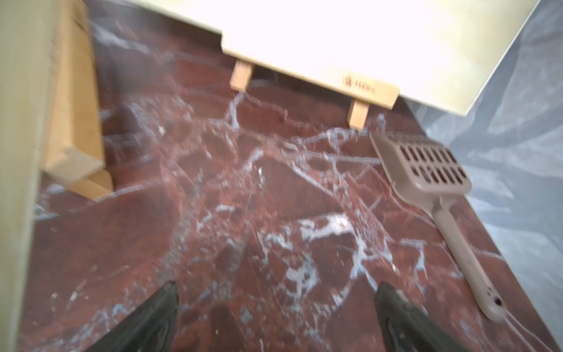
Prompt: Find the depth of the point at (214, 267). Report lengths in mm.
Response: around 142 mm

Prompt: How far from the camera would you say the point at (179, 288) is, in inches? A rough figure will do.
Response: around 5 in

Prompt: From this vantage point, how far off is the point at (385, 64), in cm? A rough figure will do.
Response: around 22 cm

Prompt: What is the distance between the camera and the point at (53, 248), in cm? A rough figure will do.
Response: around 13 cm

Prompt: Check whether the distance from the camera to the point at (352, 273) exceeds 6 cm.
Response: yes

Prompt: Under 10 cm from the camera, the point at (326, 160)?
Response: no

